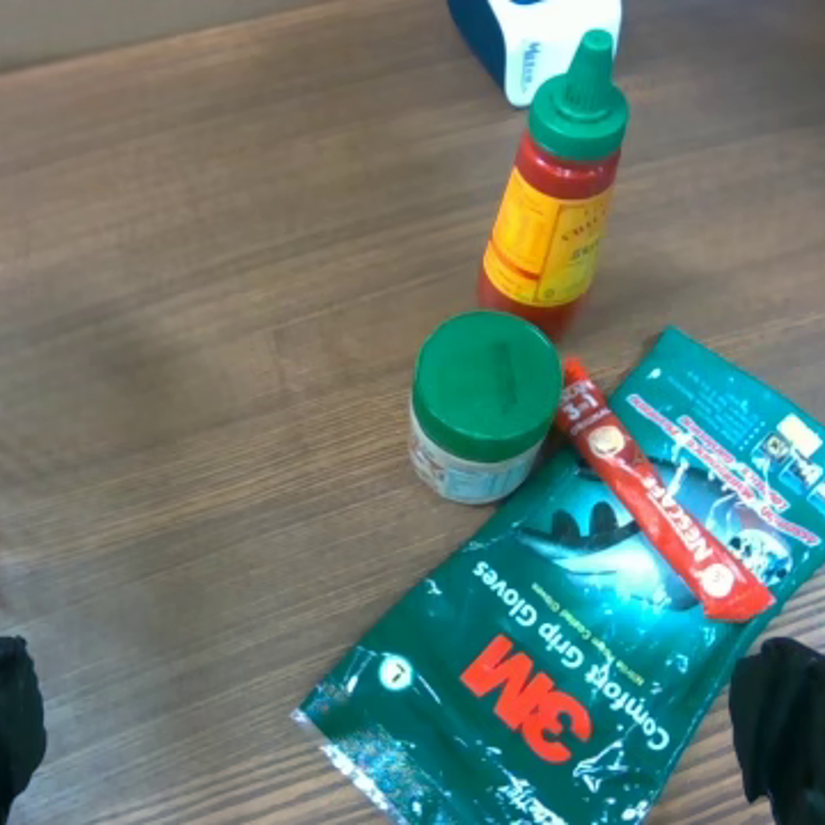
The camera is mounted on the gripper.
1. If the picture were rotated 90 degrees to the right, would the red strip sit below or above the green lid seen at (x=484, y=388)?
below
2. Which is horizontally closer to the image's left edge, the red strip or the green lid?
the green lid
